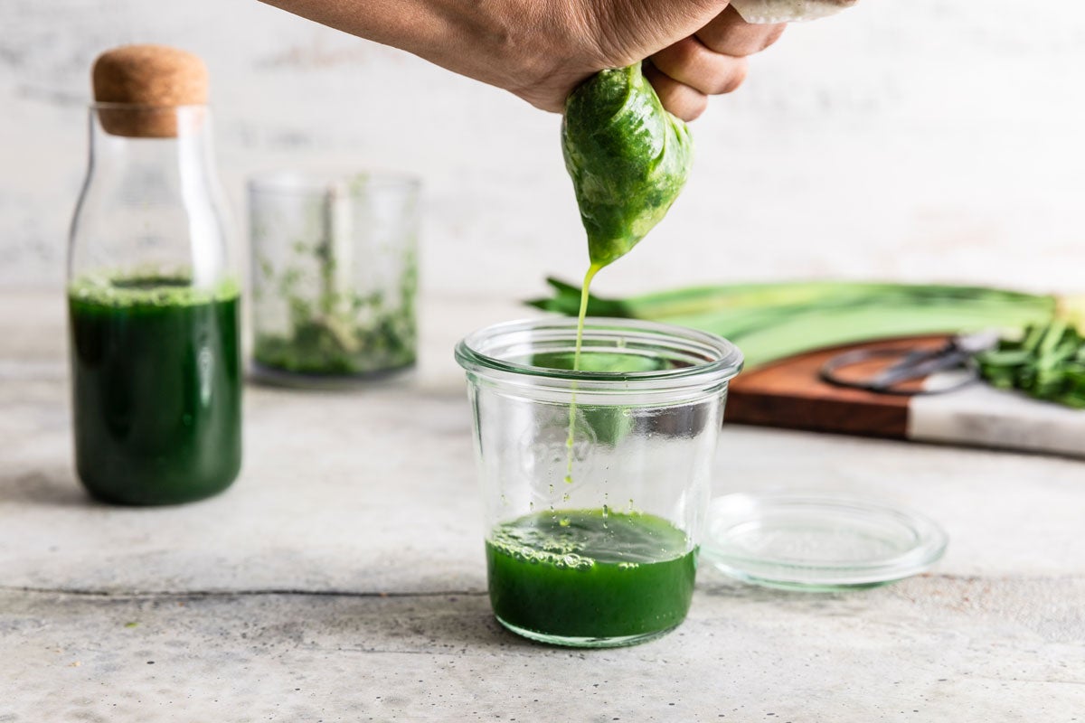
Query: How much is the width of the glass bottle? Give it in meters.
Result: 0.070 m
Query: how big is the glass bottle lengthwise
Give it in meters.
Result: 0.192 m
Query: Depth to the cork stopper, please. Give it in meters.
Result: 0.796 m
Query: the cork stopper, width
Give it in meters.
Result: 0.047 m
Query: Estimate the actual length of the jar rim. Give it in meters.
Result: 0.105 m
